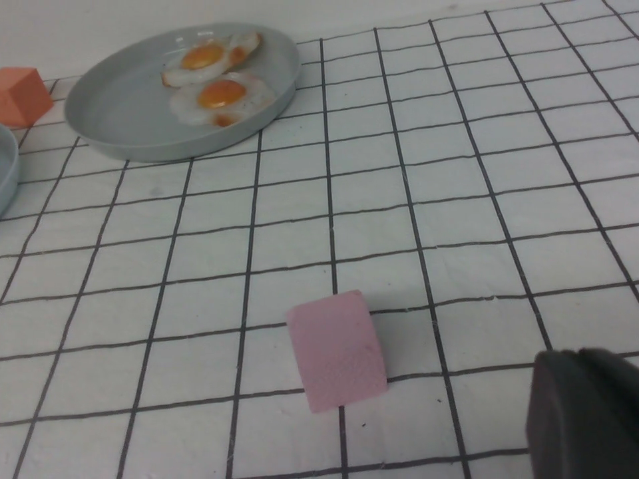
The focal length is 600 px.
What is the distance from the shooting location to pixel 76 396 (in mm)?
295

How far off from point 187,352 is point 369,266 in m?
0.10

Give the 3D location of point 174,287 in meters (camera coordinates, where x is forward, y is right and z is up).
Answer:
(0.339, -0.081, -0.027)

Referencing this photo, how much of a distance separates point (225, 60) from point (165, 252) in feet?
0.69

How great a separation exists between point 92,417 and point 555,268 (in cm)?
23.5

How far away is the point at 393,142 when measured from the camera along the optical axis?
1.334ft

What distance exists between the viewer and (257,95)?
1.538ft

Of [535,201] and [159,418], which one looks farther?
[535,201]

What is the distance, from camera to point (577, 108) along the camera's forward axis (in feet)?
1.31

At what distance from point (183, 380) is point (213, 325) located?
34 mm

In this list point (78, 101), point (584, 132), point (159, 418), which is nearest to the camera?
point (159, 418)

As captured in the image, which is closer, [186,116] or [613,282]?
[613,282]

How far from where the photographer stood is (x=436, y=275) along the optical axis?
12.27 inches

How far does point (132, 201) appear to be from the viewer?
40.6 centimetres

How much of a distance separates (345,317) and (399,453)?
5.9 centimetres

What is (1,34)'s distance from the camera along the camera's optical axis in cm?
54.3

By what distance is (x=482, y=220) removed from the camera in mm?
336

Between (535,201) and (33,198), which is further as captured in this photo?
(33,198)

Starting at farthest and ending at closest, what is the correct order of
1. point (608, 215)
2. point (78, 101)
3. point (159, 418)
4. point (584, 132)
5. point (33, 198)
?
1. point (78, 101)
2. point (33, 198)
3. point (584, 132)
4. point (608, 215)
5. point (159, 418)

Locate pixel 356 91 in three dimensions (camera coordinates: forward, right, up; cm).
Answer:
(46.5, 2.8, 11.4)

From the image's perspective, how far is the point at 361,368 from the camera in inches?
9.84

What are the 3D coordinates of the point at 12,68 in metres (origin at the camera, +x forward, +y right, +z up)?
(0.512, -0.254, 0.141)

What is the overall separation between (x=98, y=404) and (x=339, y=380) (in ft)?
0.40
